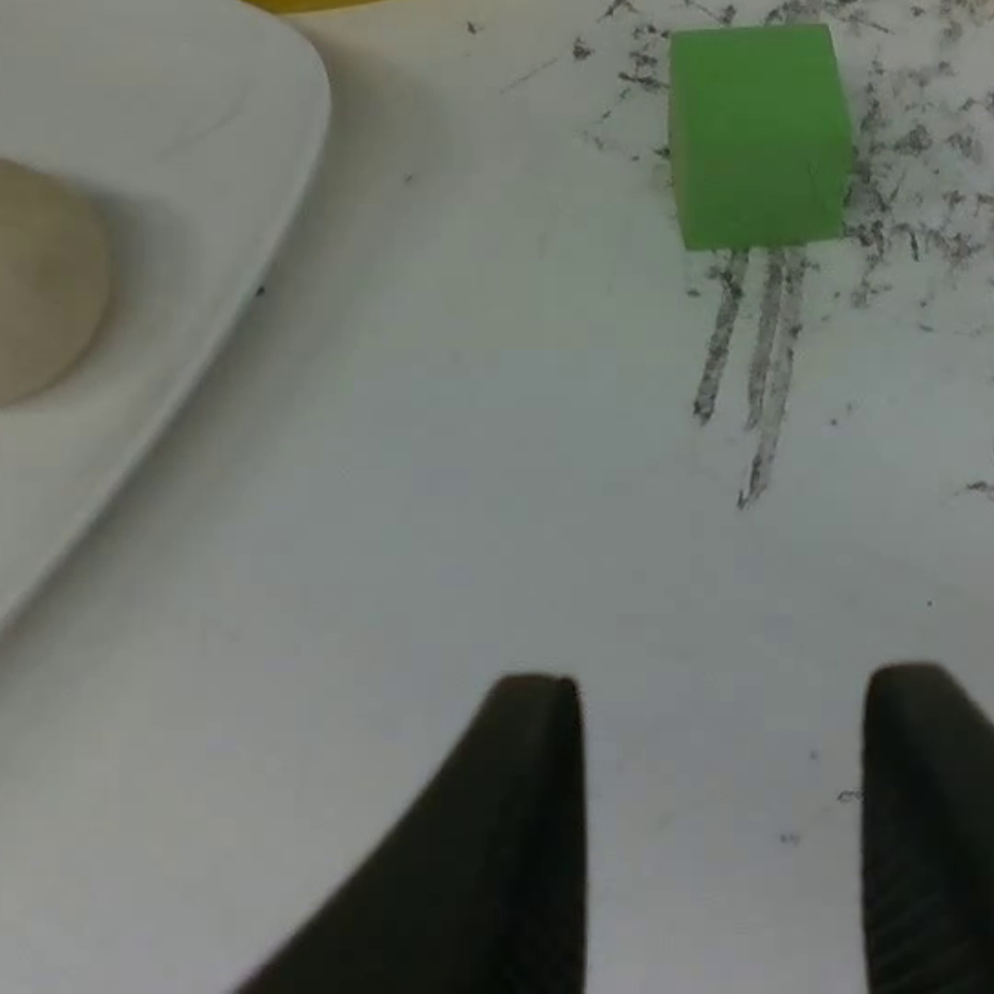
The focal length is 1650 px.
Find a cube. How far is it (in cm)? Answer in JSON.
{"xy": [758, 121], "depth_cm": 34.1}
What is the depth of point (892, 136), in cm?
38.4
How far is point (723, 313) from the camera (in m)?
0.355
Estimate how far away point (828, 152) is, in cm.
34.3
